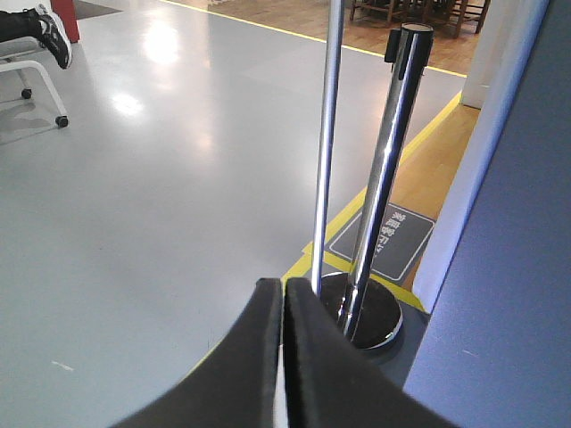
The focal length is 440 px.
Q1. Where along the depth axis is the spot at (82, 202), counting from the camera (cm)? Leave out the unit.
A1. 174.5

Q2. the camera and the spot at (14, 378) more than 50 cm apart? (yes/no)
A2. yes

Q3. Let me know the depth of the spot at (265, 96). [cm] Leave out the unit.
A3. 262.1

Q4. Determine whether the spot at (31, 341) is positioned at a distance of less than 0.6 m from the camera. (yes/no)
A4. no

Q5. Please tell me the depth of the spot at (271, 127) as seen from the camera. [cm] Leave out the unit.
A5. 229.8

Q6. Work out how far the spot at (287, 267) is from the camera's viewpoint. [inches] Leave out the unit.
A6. 58.7

